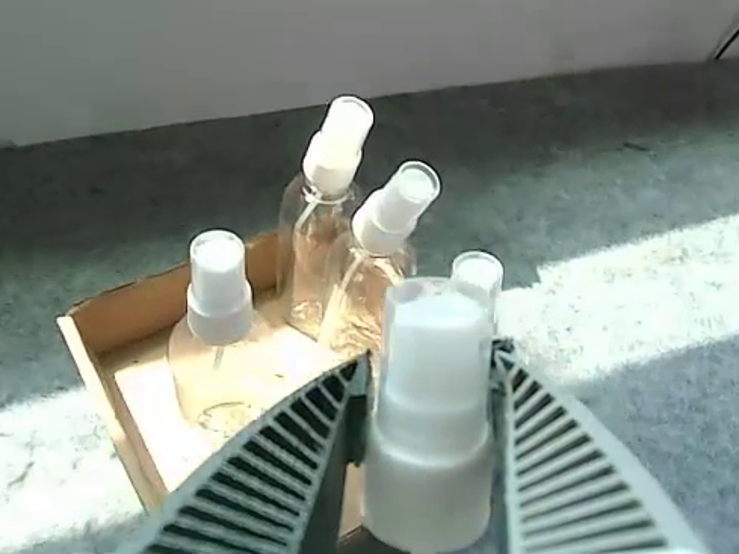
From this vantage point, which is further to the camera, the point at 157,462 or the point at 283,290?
the point at 283,290

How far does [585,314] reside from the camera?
40.9 cm

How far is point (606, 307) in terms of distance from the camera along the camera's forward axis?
41.4 centimetres

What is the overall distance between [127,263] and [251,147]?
0.410 ft

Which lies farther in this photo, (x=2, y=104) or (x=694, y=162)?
(x=694, y=162)

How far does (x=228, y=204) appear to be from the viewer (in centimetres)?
43.4

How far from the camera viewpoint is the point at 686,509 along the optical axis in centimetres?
33.5

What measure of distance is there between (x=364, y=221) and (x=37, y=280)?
20.8cm

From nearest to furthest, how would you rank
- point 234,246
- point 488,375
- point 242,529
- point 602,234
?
point 242,529 < point 488,375 < point 234,246 < point 602,234

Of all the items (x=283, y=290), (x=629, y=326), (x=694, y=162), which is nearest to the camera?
(x=283, y=290)

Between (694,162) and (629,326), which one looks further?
(694,162)

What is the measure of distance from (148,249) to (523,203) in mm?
246

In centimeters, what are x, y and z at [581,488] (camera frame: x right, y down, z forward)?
(2.9, 2.9, 9.3)

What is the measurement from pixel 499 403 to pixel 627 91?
1.750ft

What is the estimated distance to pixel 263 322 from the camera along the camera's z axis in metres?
0.378

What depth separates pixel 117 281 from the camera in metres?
0.386

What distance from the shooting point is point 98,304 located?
13.07 inches

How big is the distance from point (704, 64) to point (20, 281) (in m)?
0.588

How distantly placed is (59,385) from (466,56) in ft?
1.177

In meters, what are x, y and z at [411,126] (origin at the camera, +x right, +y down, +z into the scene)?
(0.032, -0.113, 0.510)

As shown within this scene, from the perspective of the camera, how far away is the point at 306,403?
117 mm

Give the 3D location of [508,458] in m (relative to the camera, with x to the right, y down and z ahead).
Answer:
(0.021, 0.027, 0.102)

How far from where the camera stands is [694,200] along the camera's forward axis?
1.615ft
